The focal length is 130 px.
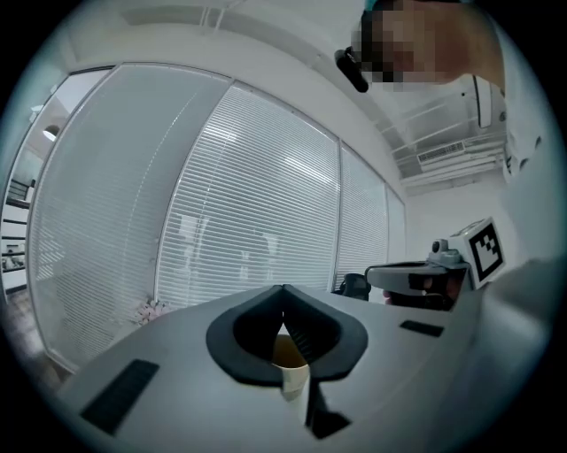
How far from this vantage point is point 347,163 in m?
1.190

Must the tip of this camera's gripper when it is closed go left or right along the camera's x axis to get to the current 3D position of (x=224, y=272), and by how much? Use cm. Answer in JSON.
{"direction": "left", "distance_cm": 29.3}

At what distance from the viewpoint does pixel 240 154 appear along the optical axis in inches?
27.15

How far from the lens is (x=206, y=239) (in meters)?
0.575

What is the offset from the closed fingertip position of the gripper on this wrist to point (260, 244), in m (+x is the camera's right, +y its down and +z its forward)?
(-0.131, 0.057, 0.592)

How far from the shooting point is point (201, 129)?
58.2cm

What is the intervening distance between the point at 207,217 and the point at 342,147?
4.464 ft

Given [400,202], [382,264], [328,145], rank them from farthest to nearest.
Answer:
[400,202], [382,264], [328,145]

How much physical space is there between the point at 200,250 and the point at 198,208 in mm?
201

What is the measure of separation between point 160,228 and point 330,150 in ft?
4.386

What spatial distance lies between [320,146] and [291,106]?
17.08 inches

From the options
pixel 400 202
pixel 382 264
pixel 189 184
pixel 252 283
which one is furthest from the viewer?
pixel 400 202

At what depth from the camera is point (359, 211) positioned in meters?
1.188

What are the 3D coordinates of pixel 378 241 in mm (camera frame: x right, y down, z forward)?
(1122, 211, 1364)

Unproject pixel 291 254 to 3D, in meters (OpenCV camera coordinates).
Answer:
(0.048, 0.183, 0.789)

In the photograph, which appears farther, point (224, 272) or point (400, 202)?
point (400, 202)

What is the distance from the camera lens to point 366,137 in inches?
61.53

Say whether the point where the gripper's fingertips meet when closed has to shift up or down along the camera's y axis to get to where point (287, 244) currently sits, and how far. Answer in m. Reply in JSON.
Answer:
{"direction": "down", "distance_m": 0.069}

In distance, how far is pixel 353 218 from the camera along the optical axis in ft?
3.714

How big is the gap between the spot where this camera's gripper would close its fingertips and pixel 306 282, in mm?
808

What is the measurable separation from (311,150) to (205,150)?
75.5cm

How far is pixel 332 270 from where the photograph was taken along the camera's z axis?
0.952 m

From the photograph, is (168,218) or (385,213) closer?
(168,218)

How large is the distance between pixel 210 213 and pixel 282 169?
0.506 metres

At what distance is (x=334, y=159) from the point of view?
1.094 metres

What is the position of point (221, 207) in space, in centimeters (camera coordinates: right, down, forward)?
(-30.2, -8.2, 62.2)
